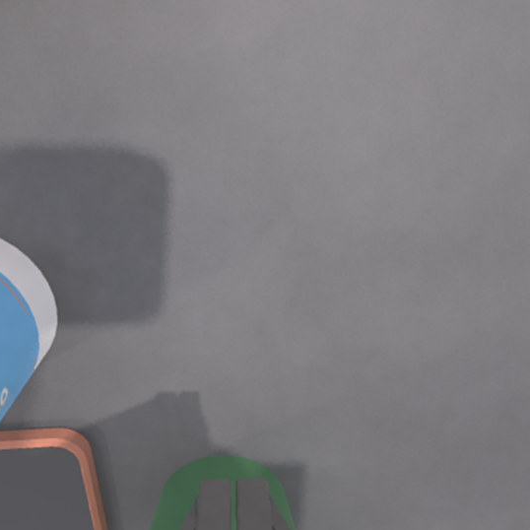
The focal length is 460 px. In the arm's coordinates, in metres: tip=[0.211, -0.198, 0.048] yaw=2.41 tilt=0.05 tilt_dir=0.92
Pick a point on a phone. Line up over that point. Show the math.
Phone: pixel (27, 487)
Going straight down, the gripper lands at: (230, 330)
Offset right in the picture ≈ -0.069 m
Offset up in the picture ≈ -0.054 m
Picture right, in the arm's axes = (cos(yaw), sin(yaw)) = (cos(2.41), sin(2.41)) = (-0.744, 0.668)
Picture up, in the arm's axes = (-sin(yaw), cos(yaw)) = (-0.668, -0.744)
Move = offset right · picture right + offset up · picture up = -0.069 · (-0.744, 0.668) + (-0.054) · (-0.668, -0.744) = (0.087, -0.006) m
New position = tip + move = (0.211, -0.198) + (0.087, -0.006) = (0.298, -0.204) m
Length of the move = √(0.087² + (-0.006)²) = 0.087 m
Lined up already (within 0.02 m)? 0.087 ≥ 0.02, so no
